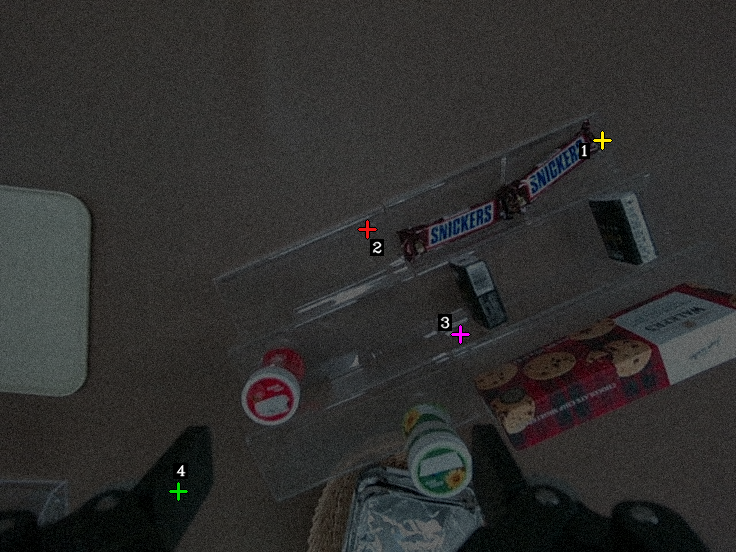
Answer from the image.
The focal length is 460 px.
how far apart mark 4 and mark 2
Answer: 47.2 cm
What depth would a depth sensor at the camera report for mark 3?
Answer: 59.5 cm
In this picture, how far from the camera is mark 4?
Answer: 11.9 cm
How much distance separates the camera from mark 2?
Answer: 57.6 cm
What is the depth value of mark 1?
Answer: 58.3 cm
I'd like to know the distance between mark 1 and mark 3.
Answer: 30.5 cm
